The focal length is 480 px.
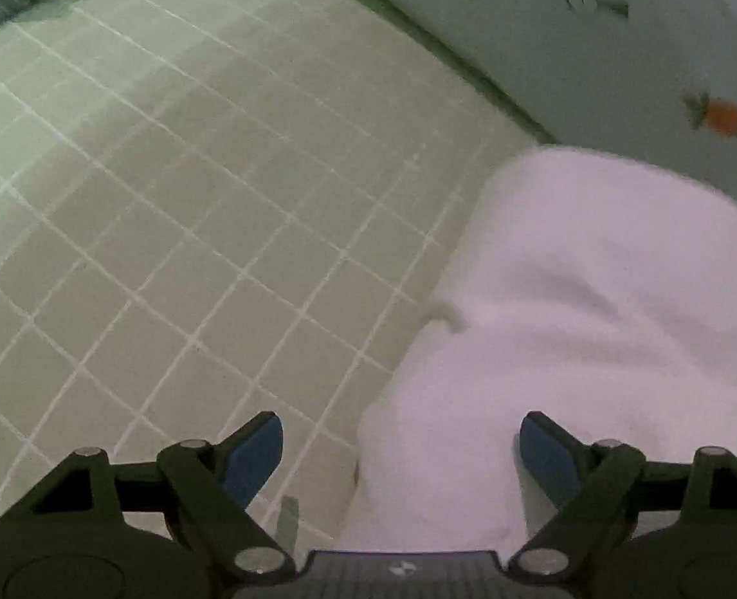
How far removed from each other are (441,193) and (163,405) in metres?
0.23

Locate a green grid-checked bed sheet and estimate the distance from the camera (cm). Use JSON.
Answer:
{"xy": [145, 200], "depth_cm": 25.1}

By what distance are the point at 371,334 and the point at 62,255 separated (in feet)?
0.59

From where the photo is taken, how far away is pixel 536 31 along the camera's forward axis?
0.32 meters

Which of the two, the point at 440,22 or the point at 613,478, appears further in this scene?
the point at 440,22

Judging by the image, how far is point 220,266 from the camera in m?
0.25

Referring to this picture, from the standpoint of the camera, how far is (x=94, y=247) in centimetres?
22.8

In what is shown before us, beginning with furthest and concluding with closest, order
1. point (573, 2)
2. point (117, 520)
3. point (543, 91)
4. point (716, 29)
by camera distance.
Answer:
point (543, 91), point (573, 2), point (716, 29), point (117, 520)

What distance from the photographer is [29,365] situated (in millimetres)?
193

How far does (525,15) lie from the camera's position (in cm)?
31.5

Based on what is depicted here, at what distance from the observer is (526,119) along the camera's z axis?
1.366ft

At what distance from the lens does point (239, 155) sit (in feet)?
0.94

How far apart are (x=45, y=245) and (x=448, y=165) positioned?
0.28 m

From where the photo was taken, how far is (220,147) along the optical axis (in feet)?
0.94

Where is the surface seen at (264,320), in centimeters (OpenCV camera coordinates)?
(-5.5, 1.1, 25.0)

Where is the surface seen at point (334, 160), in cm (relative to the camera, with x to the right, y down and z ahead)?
(-2.4, -9.4, 31.4)

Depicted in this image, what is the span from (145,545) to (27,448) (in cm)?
18.3

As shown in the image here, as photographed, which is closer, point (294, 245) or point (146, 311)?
point (146, 311)
